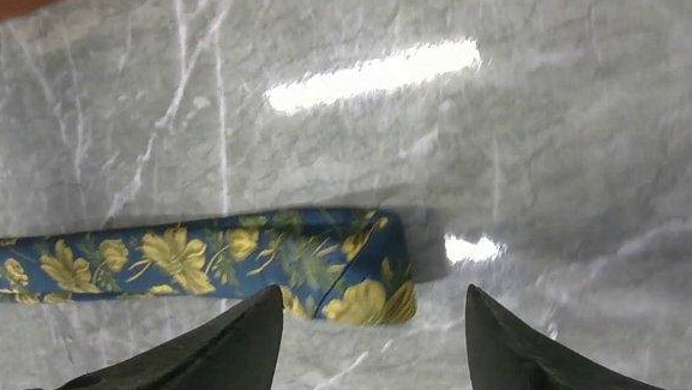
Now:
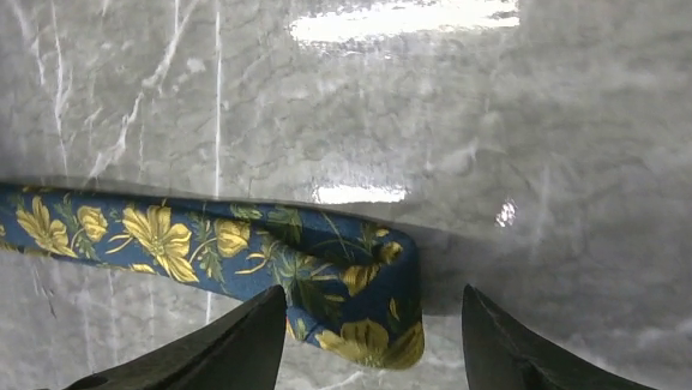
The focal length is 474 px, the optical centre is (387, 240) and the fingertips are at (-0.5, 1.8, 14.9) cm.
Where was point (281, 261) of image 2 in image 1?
[288, 247]
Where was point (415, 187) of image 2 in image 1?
[394, 173]
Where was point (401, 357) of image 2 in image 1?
[397, 312]
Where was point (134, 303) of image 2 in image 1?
[152, 331]
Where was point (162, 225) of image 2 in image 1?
[179, 243]
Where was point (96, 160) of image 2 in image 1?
[113, 200]
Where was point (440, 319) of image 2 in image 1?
[429, 287]
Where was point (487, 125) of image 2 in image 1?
[443, 112]
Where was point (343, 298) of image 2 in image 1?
[344, 265]
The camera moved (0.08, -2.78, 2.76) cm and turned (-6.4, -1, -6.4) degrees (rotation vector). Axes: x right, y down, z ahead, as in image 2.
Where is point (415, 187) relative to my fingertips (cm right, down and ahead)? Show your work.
Match in image 1: (394, 173)
Lens distortion: small
With the camera's turn undone = (394, 173) rotated by (6.4, 1, 6.4) degrees = (413, 120)
Shift in y = 120 - 187 = -67 px
Pixels from centre = 120 - 240 = -120 px
Depth = (focal length × move down - pixels from centre × move ahead) / shift = (474 × (-2.78) - (-120) × 2.76) / (-67) = (-1317.72 - (-331.2)) / (-67) = -986.52 / (-67) = 14.7 cm
Right of the camera = (x - centre x) × depth / focal length = (415 - 387) × 14.7 / 474 = 0.9 cm
Down from the camera = (y - centre y) × depth / focal length = (187 - 240) × 14.7 / 474 = -1.6 cm
From the fingertips = (right, down, depth) - fingertips = (0.9, -1.6, 14.7) - (-0.5, 1.8, 14.9) = (1.4, -3.4, -0.2) cm
Would the fingertips close on that exact spot? no
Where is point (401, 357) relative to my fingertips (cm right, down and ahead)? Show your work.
Match in image 1: (397, 312)
Lens distortion: small
With the camera's turn undone = (397, 312) rotated by (6.4, 1, 6.4) degrees = (400, 260)
Shift in y = 260 - 357 = -97 px
Pixels from centre = 260 - 240 = 20 px
Depth = (focal length × move down - pixels from centre × move ahead) / shift = (474 × (-2.78) - 20 × 2.76) / (-97) = (-1317.72 - 55.2) / (-97) = -1372.92 / (-97) = 14.2 cm
Right of the camera = (x - centre x) × depth / focal length = (401 - 387) × 14.2 / 474 = 0.4 cm
Down from the camera = (y - centre y) × depth / focal length = (357 - 240) × 14.2 / 474 = 3.5 cm
From the fingertips = (right, down, depth) - fingertips = (0.4, 3.5, 14.2) - (-0.5, 1.8, 14.9) = (0.9, 1.7, -0.7) cm
Would the fingertips close on that exact spot? yes
